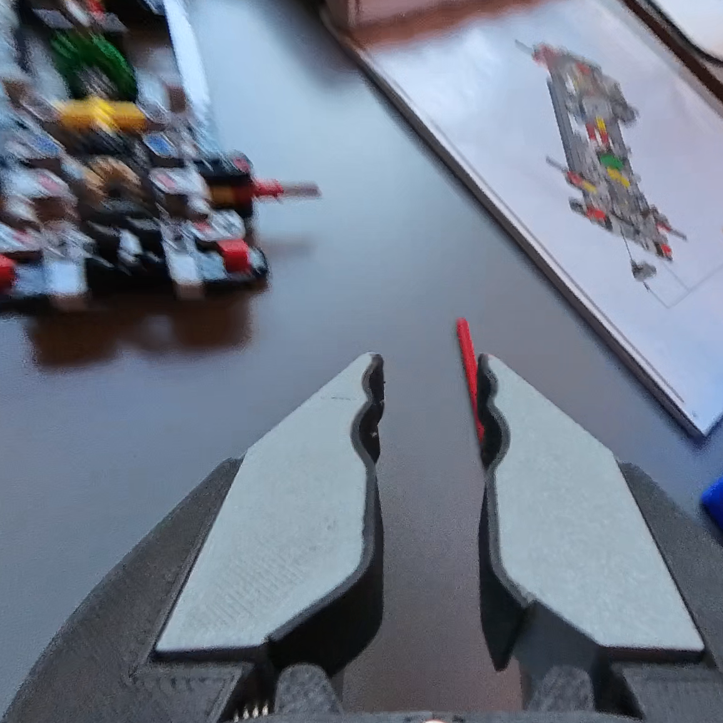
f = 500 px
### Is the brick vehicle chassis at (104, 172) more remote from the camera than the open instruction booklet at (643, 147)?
no

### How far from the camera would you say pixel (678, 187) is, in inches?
10.4 inches, roughly.

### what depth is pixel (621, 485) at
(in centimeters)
8.1 centimeters, roughly.

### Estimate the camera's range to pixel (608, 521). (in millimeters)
It's roughly 75 millimeters from the lens.

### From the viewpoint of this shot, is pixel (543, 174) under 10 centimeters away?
no

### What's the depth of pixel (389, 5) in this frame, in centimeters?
26.8 centimeters or so.

